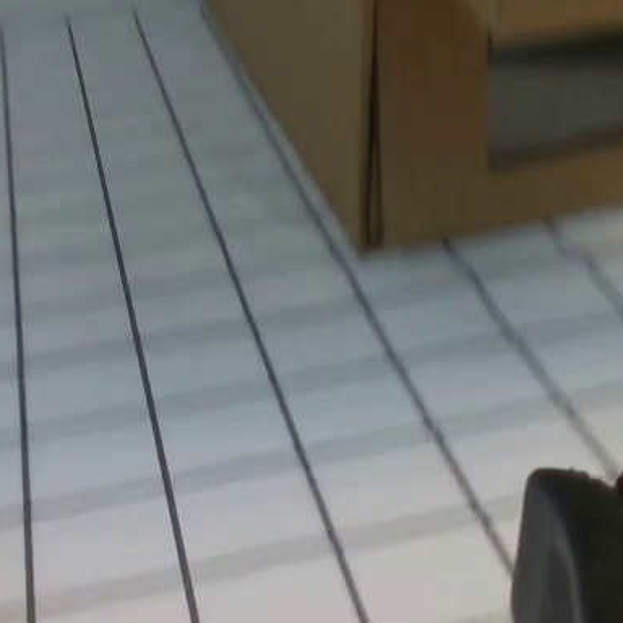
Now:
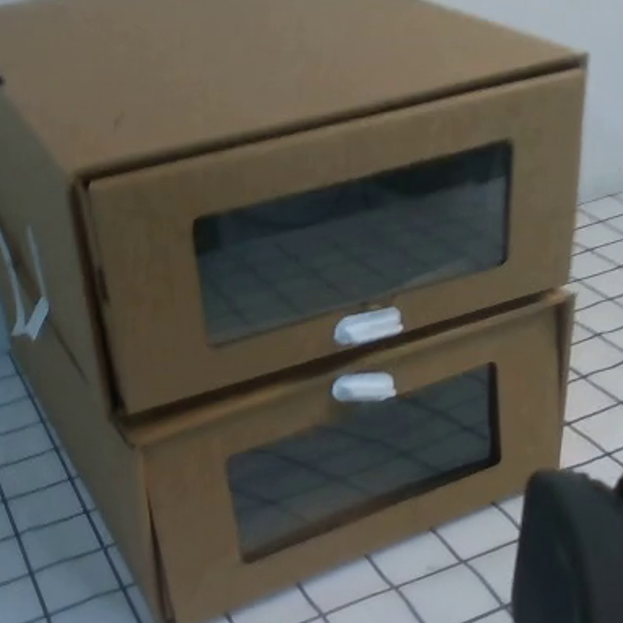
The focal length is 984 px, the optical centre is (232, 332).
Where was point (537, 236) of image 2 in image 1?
out of view
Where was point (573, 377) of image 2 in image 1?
out of view
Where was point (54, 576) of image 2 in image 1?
[229, 195]
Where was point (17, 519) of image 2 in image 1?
[190, 144]
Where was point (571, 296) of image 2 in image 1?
out of view
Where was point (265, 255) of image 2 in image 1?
out of view
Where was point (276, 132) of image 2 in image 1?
out of view
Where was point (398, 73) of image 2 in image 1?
out of view
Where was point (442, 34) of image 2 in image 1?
out of view
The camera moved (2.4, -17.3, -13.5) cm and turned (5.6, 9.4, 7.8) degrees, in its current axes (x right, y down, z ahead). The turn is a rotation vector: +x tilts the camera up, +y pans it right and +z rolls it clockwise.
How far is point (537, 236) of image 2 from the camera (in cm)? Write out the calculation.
In image 1: out of view, so can't triangulate
Depth: about 56.2 cm
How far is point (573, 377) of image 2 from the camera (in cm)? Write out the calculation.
In image 1: out of view, so can't triangulate
Depth: about 76.9 cm
